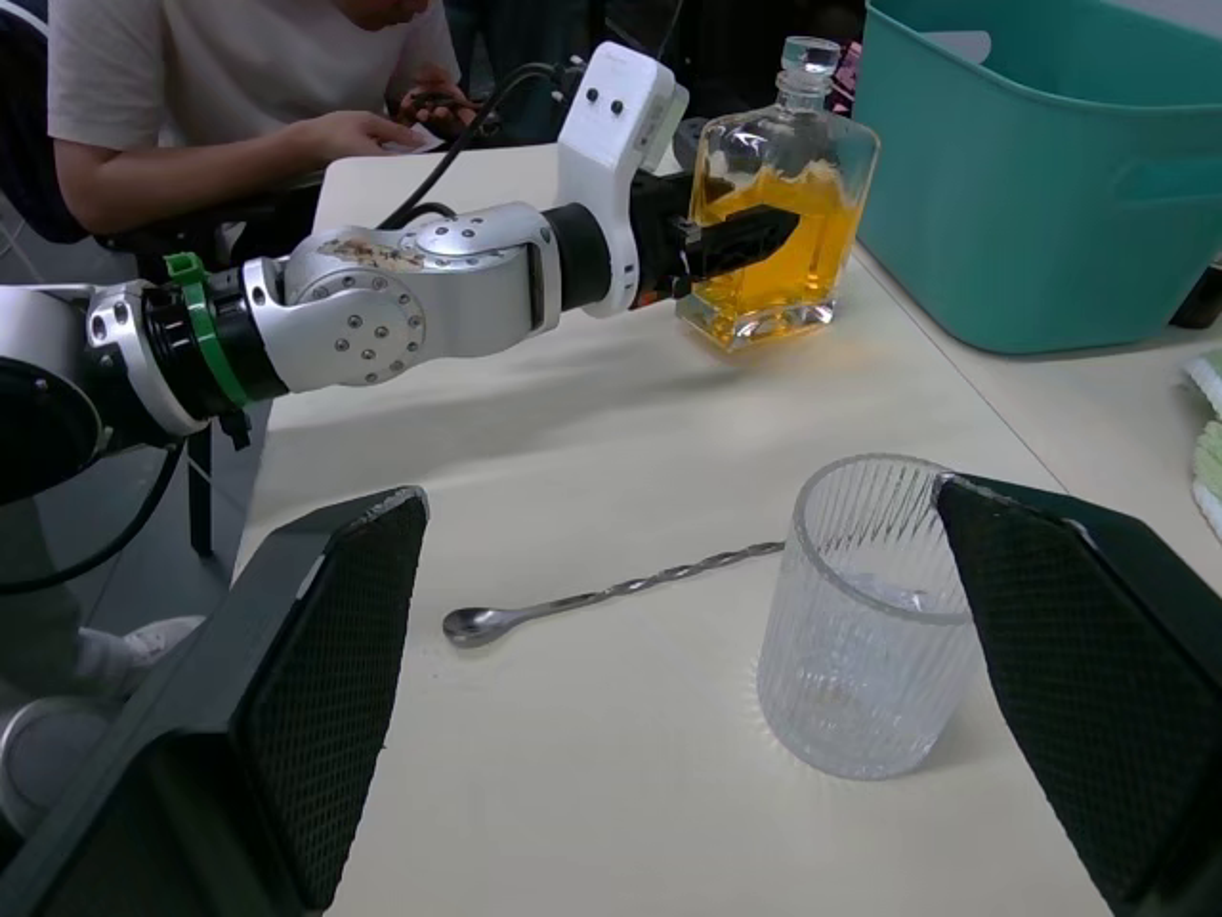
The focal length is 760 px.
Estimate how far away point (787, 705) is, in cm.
25.5
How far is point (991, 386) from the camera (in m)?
0.429
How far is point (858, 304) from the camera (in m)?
0.493
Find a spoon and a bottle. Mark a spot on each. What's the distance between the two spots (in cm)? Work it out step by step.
Spoon: at (472, 629), depth ~ 29.5 cm
Bottle: at (795, 157), depth ~ 37.7 cm
Offset in the image plane ~ 26.2 cm
Depth offset = 37.7 - 29.5 = 8.2 cm
Distance = sqrt(offset in the image plane**2 + depth offset**2) = sqrt(26.2**2 + 8.2**2) = 27.5 cm
